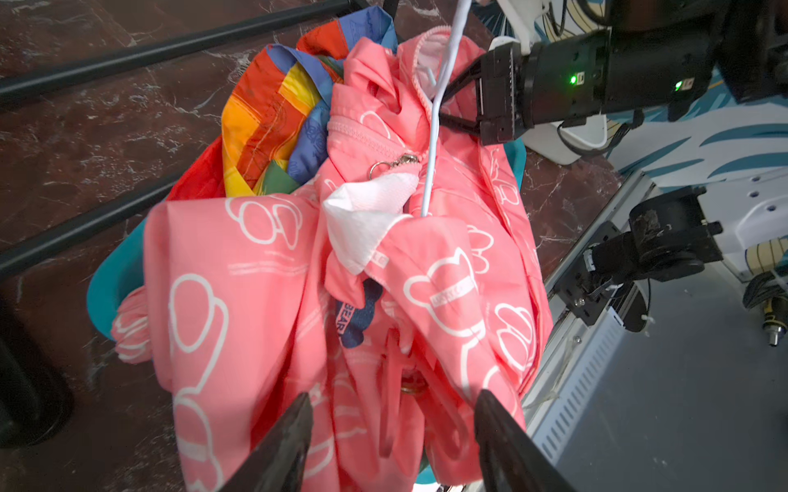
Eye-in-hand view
**What's the left-right separation from the fingertips to the pink jacket at column 238, row 298 in centimeters?**
6.3 cm left.

**At what distance from the camera does the pink jacket at column 238, row 298 appear in centimeters?**
11.2 cm from the camera.

**Seen from my wrist camera, is the pink jacket at column 238, row 298 above or below my line, and how far in centimeters?**
It's 1.9 cm up.

